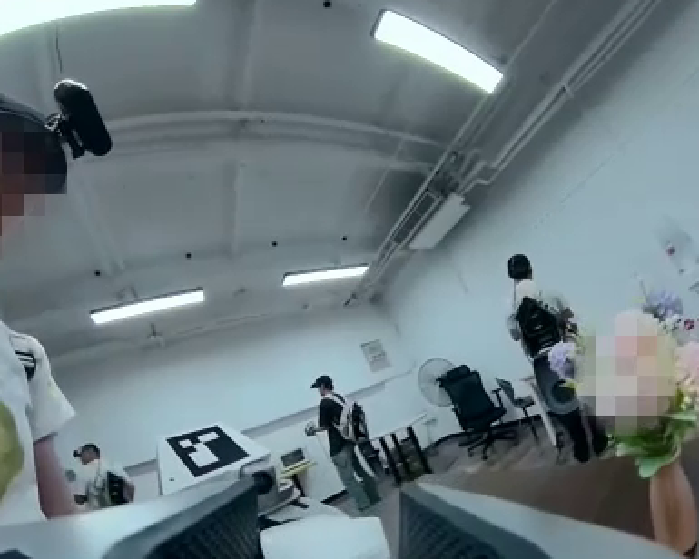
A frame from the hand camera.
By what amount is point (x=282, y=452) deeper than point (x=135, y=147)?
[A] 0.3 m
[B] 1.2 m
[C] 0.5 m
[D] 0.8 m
[B] 1.2 m

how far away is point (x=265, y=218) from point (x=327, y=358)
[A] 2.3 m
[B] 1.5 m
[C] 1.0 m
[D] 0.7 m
[A] 2.3 m

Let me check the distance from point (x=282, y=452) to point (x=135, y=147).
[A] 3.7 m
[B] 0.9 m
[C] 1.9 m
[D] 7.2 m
[A] 3.7 m

